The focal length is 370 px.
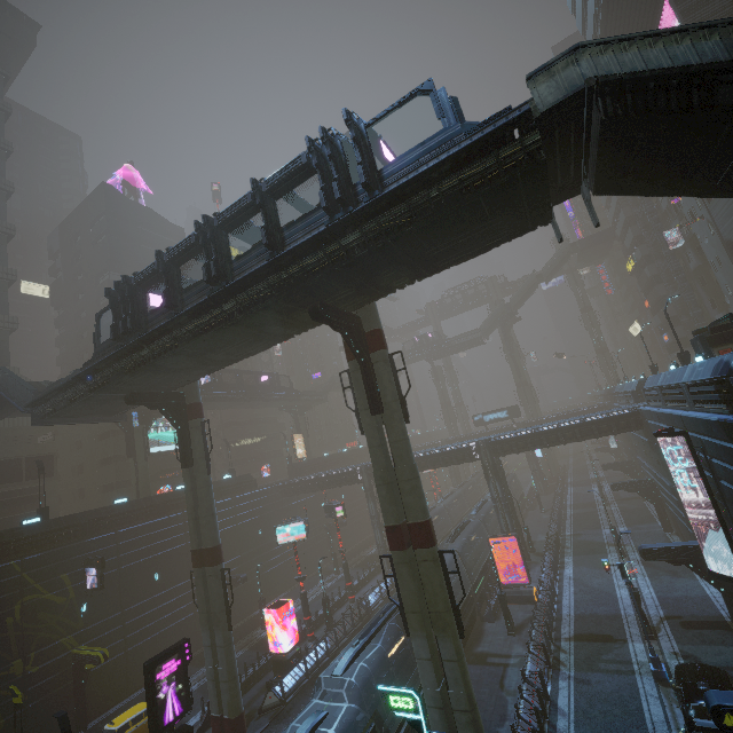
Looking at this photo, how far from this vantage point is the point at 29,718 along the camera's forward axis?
2314 cm

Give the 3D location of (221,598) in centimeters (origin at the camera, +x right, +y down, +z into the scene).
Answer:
(-859, 1374, 2172)

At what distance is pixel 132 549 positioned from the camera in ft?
101

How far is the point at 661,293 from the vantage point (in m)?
48.6

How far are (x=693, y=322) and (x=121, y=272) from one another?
248 ft

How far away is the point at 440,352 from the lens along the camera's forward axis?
2908 inches

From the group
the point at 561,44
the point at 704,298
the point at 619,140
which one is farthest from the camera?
the point at 561,44

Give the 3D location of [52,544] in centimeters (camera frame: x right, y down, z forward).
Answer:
(-2320, 1314, 2705)

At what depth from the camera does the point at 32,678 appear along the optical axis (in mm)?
23781

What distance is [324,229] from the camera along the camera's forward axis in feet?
39.9

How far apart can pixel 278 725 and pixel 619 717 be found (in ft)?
58.8

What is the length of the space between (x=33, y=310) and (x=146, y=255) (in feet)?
150

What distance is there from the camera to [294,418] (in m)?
59.4

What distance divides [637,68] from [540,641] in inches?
1067

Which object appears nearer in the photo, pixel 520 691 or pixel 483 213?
pixel 483 213

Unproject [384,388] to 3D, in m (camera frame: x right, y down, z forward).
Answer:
(0.84, 1.06, 17.36)

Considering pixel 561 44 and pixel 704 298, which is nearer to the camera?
pixel 704 298

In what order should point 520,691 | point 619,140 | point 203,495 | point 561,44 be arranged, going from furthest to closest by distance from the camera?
1. point 561,44
2. point 203,495
3. point 520,691
4. point 619,140

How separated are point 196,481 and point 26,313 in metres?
81.1

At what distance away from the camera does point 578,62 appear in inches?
366

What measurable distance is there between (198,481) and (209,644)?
938 centimetres

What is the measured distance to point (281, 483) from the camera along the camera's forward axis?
47.4 metres

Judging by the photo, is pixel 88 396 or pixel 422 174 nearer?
pixel 422 174
